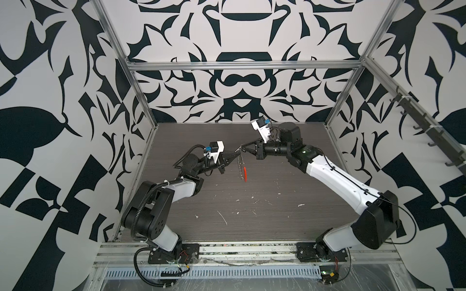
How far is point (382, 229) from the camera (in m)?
0.43
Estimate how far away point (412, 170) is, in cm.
69.5
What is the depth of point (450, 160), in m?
0.55
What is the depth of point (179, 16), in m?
0.80
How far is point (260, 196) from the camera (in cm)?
91.9
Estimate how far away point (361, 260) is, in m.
0.74
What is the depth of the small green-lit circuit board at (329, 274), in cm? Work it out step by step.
Opposite edges: (320, 274), (338, 274)
Real size ≈ 7.0 cm
Size in pixels = 338 − 320 = 18 px
Focal length ≈ 180 px
Depth = focal length × real size / size in pixels = 180 × 7.0 / 18 = 70.0 cm
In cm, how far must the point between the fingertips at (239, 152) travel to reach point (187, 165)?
21.6
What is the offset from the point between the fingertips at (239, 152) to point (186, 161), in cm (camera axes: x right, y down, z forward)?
-19.4, 3.0, -9.4
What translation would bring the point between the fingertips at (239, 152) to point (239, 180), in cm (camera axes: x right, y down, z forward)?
0.7, 16.2, 22.5
